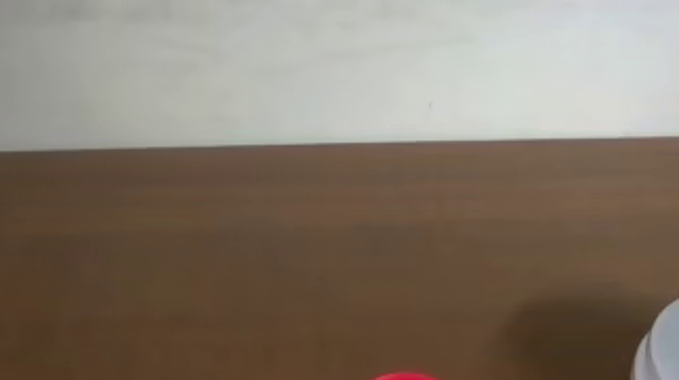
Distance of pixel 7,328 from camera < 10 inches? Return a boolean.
False
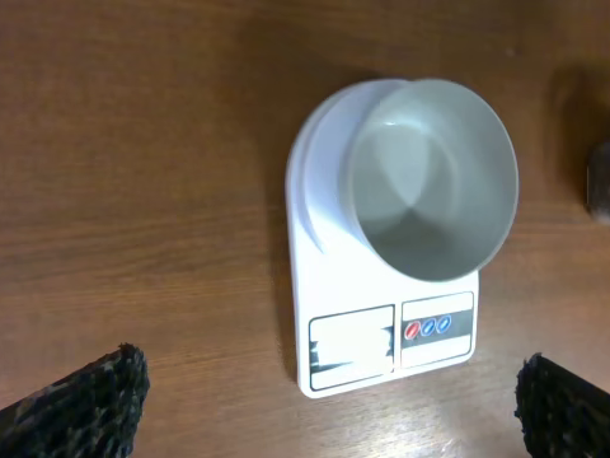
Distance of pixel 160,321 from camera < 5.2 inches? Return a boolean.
False
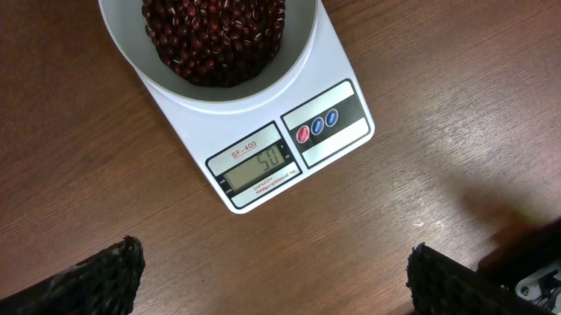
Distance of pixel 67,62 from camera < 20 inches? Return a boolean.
True
